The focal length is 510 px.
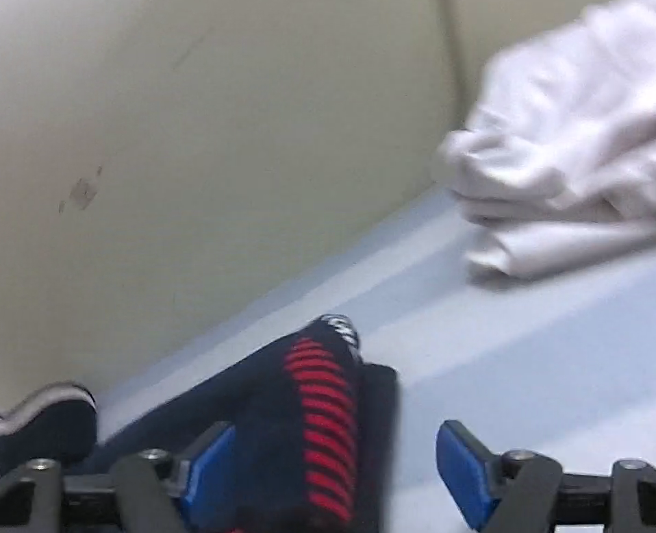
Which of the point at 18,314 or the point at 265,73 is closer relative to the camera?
the point at 265,73

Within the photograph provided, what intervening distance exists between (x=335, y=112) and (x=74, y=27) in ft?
0.797

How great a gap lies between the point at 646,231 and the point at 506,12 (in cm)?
21.3

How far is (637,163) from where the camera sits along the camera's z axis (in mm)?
205

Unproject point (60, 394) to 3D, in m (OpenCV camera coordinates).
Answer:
(-0.332, 0.148, 0.547)

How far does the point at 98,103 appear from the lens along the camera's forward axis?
394 mm

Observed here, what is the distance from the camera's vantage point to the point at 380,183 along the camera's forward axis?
405 mm

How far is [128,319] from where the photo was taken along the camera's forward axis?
48.8cm

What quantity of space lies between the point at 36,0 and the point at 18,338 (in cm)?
37.7

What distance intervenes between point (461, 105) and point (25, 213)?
16.44 inches

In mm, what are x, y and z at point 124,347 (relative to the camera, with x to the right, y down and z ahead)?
(-219, 82, 505)

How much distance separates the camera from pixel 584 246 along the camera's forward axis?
23.4cm

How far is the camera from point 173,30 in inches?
14.31

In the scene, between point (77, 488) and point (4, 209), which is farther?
point (4, 209)

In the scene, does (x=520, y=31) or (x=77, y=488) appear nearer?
(x=77, y=488)

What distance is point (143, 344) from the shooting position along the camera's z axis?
0.500 metres

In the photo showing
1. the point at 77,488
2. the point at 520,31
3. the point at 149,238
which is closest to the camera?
the point at 77,488

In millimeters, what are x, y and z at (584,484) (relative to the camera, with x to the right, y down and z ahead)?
(49, 41, 81)

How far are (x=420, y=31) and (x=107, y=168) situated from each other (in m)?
0.286

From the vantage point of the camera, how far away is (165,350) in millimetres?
501

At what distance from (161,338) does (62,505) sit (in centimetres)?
44.2

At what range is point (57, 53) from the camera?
0.376m

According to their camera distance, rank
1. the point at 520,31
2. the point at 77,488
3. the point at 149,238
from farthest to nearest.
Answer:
1. the point at 149,238
2. the point at 520,31
3. the point at 77,488
